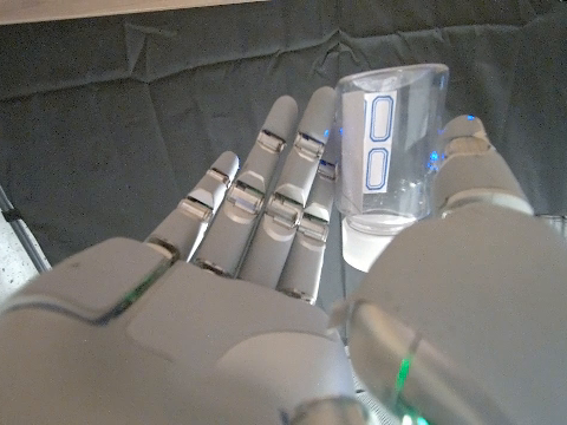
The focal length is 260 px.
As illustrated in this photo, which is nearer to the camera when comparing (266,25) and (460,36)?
(266,25)

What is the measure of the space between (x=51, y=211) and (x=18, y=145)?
0.467ft

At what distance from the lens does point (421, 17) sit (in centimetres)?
55.4

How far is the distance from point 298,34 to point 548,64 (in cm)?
58.1

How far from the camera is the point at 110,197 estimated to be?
1.957 ft

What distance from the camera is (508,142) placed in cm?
68.4

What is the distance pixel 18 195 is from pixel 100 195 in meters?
0.180

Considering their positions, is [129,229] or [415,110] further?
[129,229]

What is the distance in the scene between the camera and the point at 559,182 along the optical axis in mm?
744

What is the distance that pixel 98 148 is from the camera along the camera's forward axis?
556 millimetres

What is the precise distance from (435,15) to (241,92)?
1.367 ft

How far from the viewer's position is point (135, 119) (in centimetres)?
54.5

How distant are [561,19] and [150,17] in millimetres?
855

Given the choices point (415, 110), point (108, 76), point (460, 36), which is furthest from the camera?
point (460, 36)

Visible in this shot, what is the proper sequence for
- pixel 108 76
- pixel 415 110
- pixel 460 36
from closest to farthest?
pixel 415 110 < pixel 108 76 < pixel 460 36

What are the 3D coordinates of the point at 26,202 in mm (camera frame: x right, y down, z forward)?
(-593, -21, 579)

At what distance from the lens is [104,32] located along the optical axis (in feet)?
1.603

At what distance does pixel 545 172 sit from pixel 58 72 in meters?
1.159

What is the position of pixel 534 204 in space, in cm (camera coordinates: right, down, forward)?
(68.5, -1.8, 75.4)

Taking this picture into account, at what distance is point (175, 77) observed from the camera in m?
0.528

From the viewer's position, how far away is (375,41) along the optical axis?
55.4 centimetres

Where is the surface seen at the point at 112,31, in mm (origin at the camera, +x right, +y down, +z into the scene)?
(-322, -314, 490)
